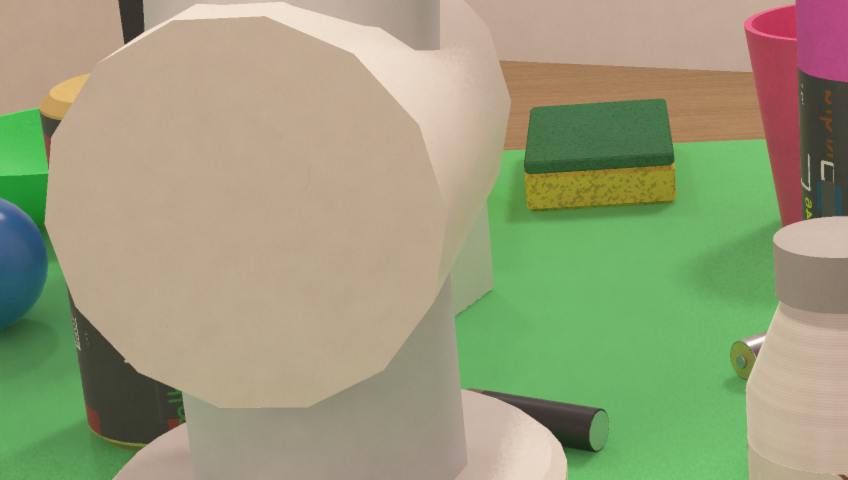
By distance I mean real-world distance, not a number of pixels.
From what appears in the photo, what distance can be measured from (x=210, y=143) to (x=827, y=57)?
21.7 cm

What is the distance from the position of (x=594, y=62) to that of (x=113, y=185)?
4209 millimetres

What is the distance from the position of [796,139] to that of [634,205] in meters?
0.108

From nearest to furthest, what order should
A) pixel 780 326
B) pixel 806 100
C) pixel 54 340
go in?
pixel 780 326
pixel 806 100
pixel 54 340

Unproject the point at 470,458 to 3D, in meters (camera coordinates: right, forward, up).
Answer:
(0.013, 0.539, -0.061)

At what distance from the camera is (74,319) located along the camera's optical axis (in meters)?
0.653

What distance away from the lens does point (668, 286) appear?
0.765 m

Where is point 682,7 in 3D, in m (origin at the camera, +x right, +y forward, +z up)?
(0.599, 4.457, 0.539)

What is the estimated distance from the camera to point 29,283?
769 millimetres

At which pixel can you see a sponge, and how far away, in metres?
(599, 155), 0.869 metres

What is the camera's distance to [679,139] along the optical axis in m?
3.911

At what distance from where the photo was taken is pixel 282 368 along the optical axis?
1.559 feet

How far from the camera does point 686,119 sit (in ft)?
13.314

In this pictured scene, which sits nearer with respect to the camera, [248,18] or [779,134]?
[248,18]

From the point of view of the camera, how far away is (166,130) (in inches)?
18.15

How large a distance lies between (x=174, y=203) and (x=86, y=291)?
0.034 m

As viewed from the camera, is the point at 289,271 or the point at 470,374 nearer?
the point at 289,271

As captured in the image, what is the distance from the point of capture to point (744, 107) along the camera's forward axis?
4.110 m
